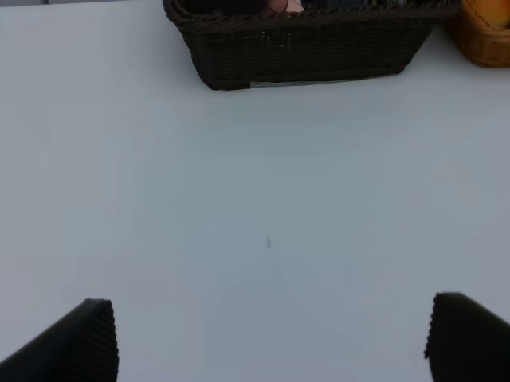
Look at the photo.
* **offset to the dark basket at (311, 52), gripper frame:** 2 inches to the right / 1 inch up / 15 inches forward
